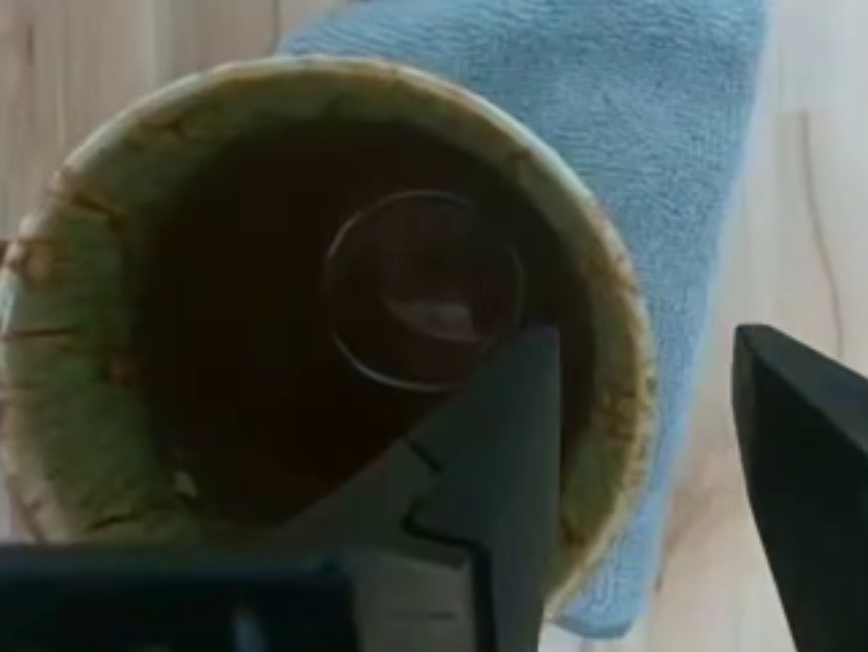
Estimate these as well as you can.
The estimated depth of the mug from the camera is 13.3 cm.
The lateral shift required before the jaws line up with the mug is 9.2 cm to the left.
